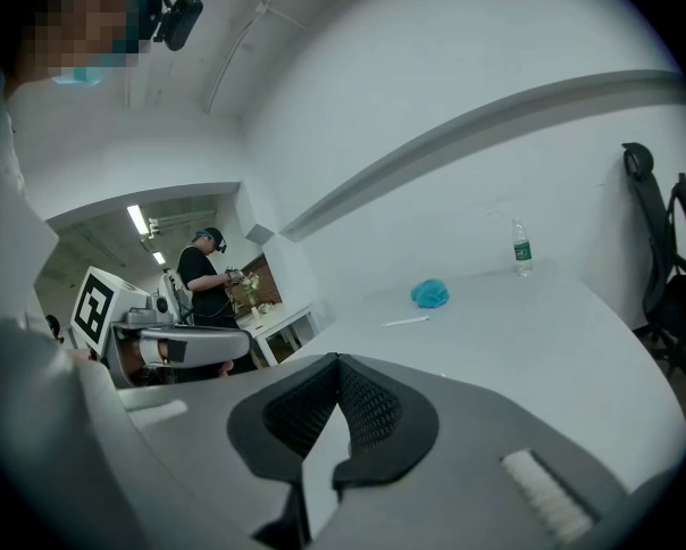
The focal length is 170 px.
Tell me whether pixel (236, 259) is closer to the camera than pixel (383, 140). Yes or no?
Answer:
No.
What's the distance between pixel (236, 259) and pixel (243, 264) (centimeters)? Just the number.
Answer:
29.4
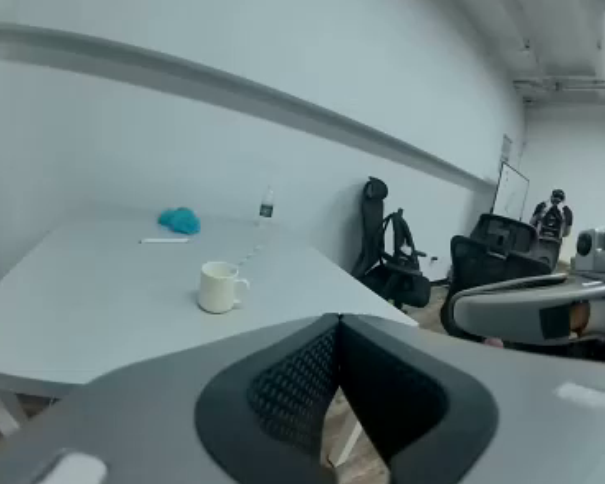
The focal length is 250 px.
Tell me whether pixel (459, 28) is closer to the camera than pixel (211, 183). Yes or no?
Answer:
No.
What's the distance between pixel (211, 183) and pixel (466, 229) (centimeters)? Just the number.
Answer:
299.0
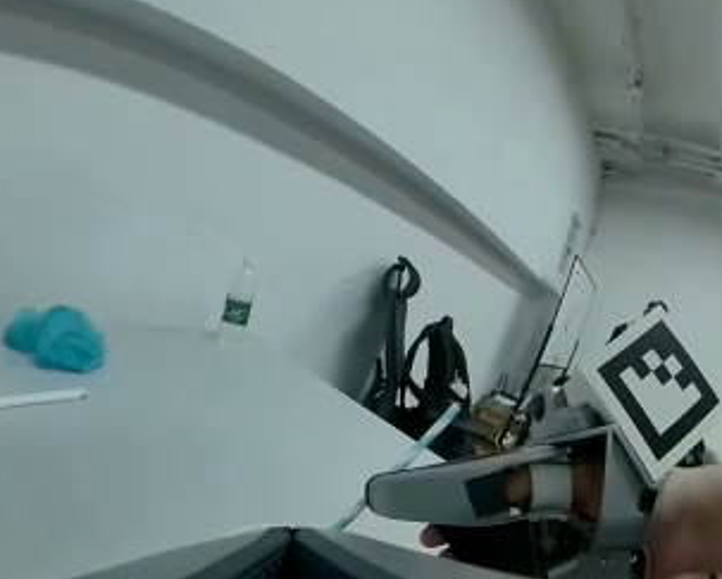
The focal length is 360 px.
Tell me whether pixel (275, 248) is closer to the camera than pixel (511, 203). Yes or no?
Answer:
Yes.
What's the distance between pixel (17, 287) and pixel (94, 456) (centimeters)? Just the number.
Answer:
64.7
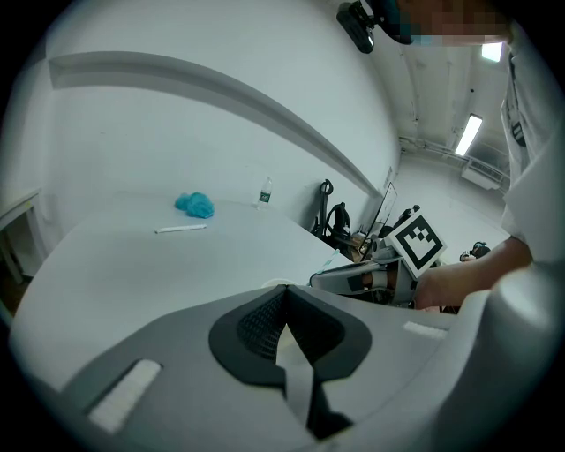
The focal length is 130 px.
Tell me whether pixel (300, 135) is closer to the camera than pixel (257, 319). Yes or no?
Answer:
No.
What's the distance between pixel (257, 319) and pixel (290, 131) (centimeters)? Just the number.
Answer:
122.5
